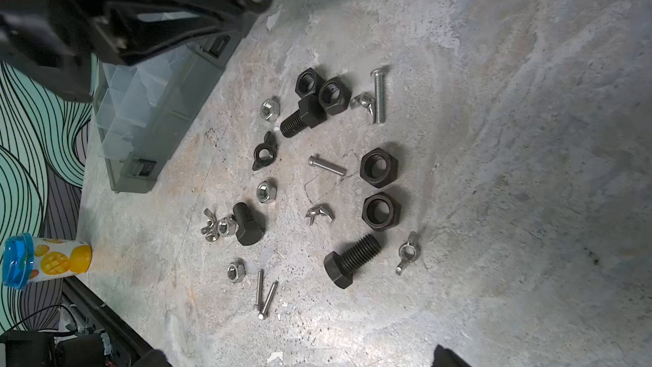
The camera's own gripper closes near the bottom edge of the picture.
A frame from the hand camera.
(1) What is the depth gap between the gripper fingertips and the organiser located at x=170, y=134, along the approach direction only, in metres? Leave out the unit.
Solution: 0.301
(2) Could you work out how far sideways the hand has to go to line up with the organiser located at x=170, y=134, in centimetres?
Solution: 16.7 left
